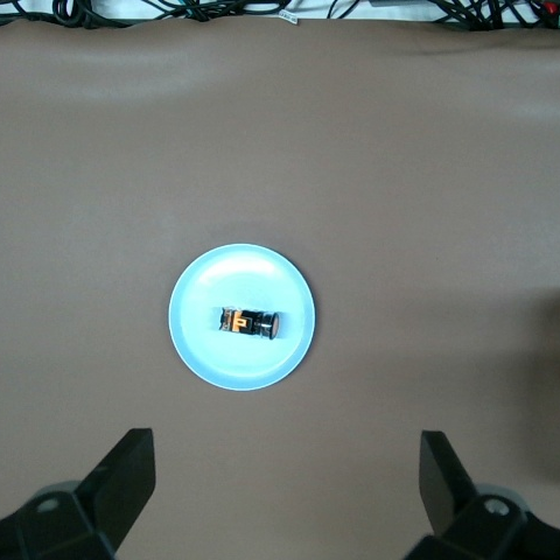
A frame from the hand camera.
the light blue plate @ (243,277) lateral side relative to the gripper:
Left.
gripper advance needed to reach the light blue plate:
425 mm.
